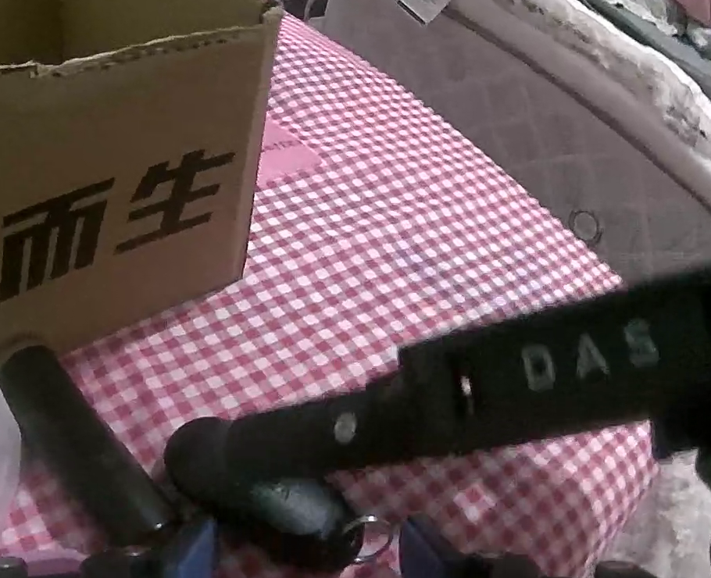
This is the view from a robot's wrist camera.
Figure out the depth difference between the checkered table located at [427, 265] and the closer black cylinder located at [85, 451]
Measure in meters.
roughly 0.115 m
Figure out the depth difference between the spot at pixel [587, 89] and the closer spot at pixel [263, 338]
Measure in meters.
roughly 0.300 m
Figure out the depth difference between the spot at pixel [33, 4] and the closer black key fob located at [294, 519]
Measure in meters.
roughly 0.125 m
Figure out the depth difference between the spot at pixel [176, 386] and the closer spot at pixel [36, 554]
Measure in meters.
roughly 0.052 m
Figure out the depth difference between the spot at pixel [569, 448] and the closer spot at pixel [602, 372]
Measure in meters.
roughly 0.128 m
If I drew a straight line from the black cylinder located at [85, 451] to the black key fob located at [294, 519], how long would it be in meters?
roughly 0.062 m
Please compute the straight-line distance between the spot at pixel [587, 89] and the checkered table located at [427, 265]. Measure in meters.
roughly 0.365 m
